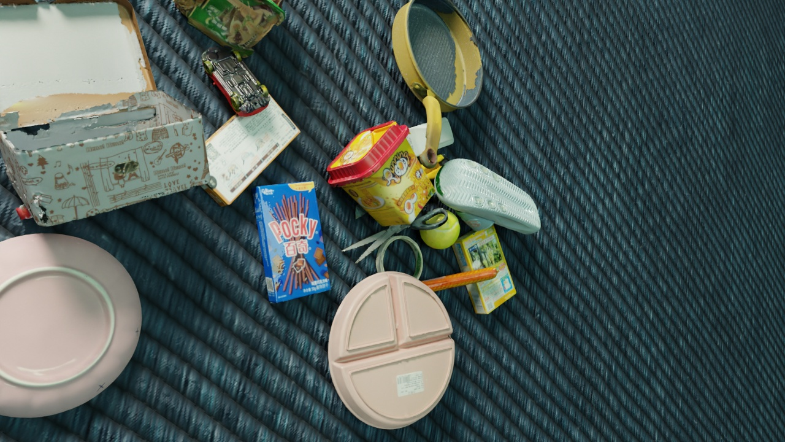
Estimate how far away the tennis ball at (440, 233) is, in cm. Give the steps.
Edges: (419, 230), (460, 230)
True span across the line of sight ≈ 6.6 cm
Apparent span = 460 − 419 = 41 px
Focal length ≈ 560 px
Distance = focal length × true span / apparent span = 560 × 6.6 / 41 = 90.1 cm
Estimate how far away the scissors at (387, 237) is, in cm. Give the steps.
Edges: (346, 251), (443, 208)
True span across the line of sight ≈ 16.2 cm
Apparent span = √((443 − 346)² + (251 − 208)²) = 106 px
Distance = focal length × true span / apparent span = 560 × 16.2 / 106 = 85.6 cm
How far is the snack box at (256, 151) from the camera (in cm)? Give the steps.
Edges: (203, 188), (282, 109)
True span across the line of sight ≈ 14.7 cm
Apparent span = √((282 − 203)² + (188 − 109)²) = 112 px
Distance = focal length × true span / apparent span = 560 × 14.7 / 112 = 73.5 cm
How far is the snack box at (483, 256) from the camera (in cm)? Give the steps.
Edges: (471, 232), (496, 307)
True span across the line of sight ≈ 14.1 cm
Apparent span = √((496 − 471)² + (307 − 232)²) = 79 px
Distance = focal length × true span / apparent span = 560 × 14.1 / 79 = 99.9 cm
